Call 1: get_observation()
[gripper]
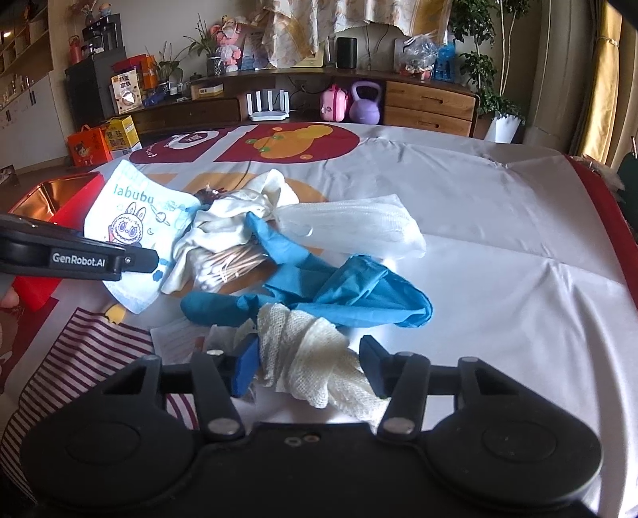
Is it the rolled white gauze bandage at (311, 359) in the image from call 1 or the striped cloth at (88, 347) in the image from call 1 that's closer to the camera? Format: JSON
{"value": "rolled white gauze bandage"}
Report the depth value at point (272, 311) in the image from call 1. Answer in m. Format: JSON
{"value_m": 0.14}
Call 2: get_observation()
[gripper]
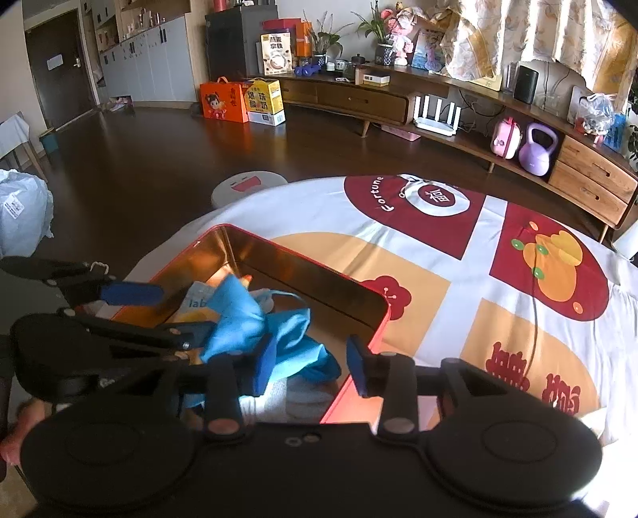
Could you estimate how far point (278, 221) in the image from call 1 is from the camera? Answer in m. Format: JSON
{"value_m": 0.25}
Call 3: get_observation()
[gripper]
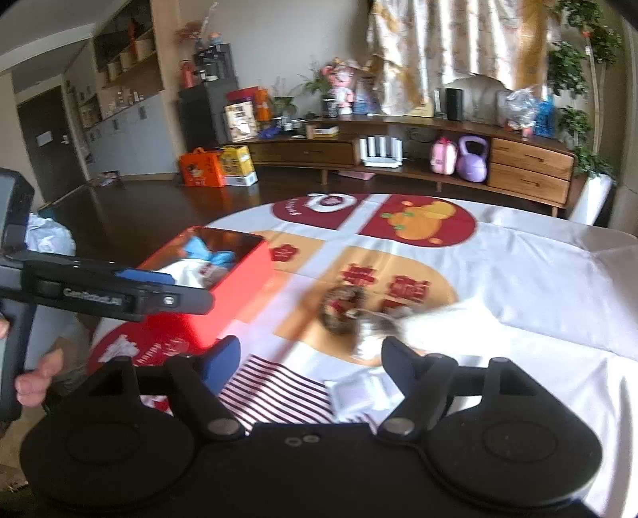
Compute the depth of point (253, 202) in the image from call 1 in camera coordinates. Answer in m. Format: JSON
{"value_m": 0.25}
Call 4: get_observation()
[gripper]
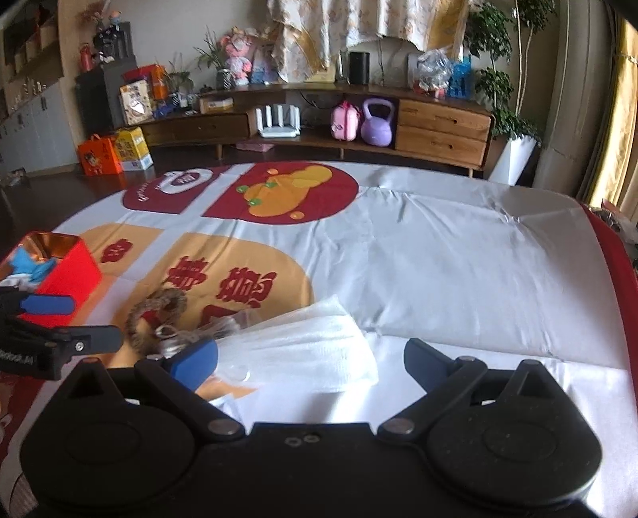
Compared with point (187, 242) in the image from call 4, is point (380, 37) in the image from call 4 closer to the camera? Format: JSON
{"value": false}
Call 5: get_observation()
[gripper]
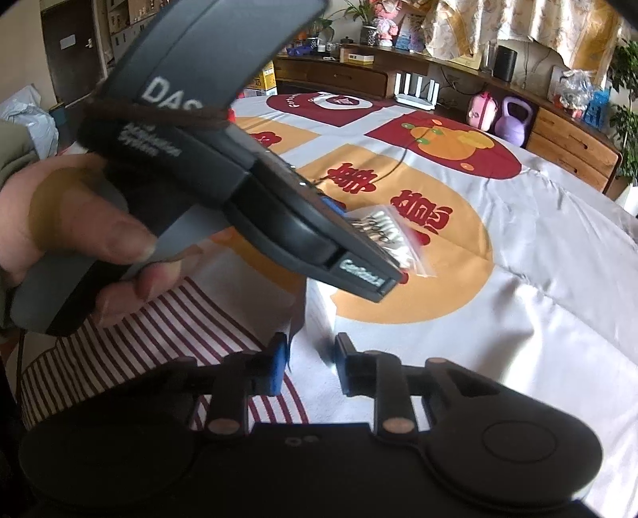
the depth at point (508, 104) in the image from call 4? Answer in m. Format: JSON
{"value_m": 1.19}
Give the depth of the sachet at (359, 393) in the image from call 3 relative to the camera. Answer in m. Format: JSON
{"value_m": 0.29}
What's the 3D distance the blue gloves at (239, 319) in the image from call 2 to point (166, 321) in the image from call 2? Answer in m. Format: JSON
{"value_m": 0.11}
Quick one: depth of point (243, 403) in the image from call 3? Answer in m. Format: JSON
{"value_m": 0.29}
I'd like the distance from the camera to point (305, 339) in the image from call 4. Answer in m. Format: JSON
{"value_m": 0.22}
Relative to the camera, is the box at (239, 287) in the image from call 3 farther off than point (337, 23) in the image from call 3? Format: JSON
{"value": false}
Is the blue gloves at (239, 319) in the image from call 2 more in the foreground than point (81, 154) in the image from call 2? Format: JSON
{"value": true}
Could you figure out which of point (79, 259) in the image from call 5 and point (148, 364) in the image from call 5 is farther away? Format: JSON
{"value": "point (148, 364) in the image from call 5"}
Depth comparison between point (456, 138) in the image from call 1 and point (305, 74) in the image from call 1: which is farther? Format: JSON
{"value": "point (305, 74) in the image from call 1"}
